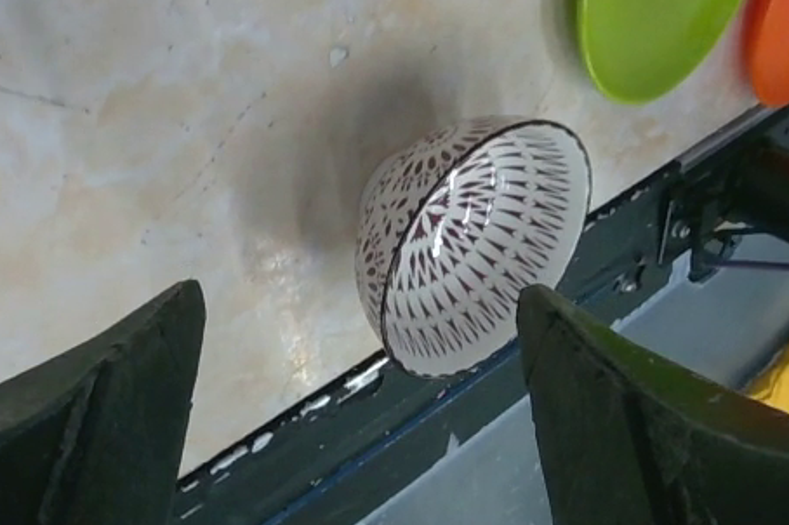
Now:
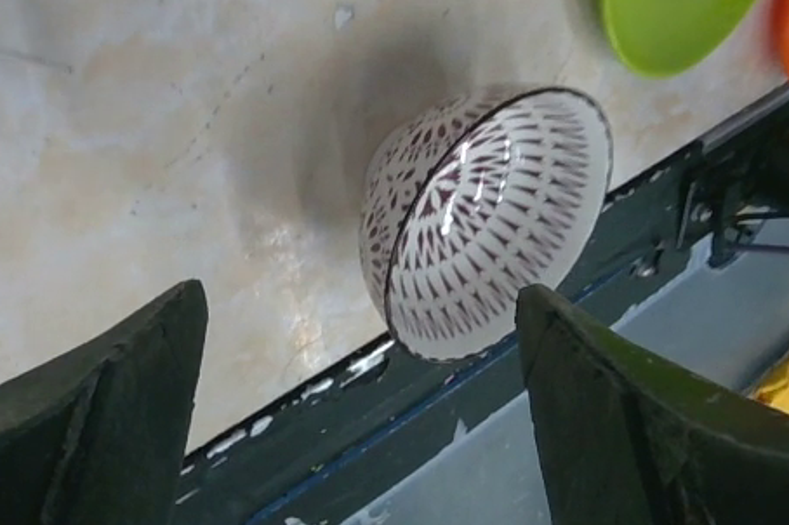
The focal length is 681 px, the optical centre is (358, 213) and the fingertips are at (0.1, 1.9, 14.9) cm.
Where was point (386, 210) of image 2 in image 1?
[381, 237]
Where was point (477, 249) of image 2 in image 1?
[466, 270]
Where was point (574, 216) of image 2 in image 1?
[557, 237]
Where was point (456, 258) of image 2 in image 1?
[446, 278]
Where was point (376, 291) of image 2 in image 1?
[372, 311]
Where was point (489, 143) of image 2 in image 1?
[475, 170]
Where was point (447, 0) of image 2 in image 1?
[434, 38]
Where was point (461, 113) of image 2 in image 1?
[449, 146]
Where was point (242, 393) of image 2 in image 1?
[244, 411]
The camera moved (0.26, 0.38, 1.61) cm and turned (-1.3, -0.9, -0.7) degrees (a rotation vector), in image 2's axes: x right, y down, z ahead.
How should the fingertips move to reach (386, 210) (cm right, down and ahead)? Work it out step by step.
Match in image 1: (381, 237)
Lens distortion: small, but there's too little parallax to triangulate reliably
Depth ≈ 22.6 cm
Right of the camera = (x - centre x) * depth / focal length = (386 - 358) * 22.6 / 681 = 0.9 cm
Down from the camera = (y - centre y) * depth / focal length = (210 - 213) * 22.6 / 681 = -0.1 cm
Offset = (right, down, depth) - fingertips = (0.9, -0.1, 22.6) - (0.1, 1.9, 14.9) = (0.8, -2.0, 7.7) cm
If I closed now, would that point be between the fingertips? no
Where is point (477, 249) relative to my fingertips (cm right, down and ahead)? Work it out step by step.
Match in image 1: (466, 270)
Lens distortion: small
Without the rotation = (466, 270) rotated by (1.3, 0.9, 0.7) degrees = (476, 256)
Shift in y = 256 - 249 = 7 px, too small to triangulate
Depth ≈ 29.7 cm
Right of the camera = (x - centre x) * depth / focal length = (477 - 358) * 29.7 / 681 = 5.2 cm
Down from the camera = (y - centre y) * depth / focal length = (249 - 213) * 29.7 / 681 = 1.6 cm
Offset = (right, down, depth) - fingertips = (5.2, 1.6, 29.7) - (0.1, 1.9, 14.9) = (5.1, -0.3, 14.8) cm
If I closed now, would that point be between the fingertips? no
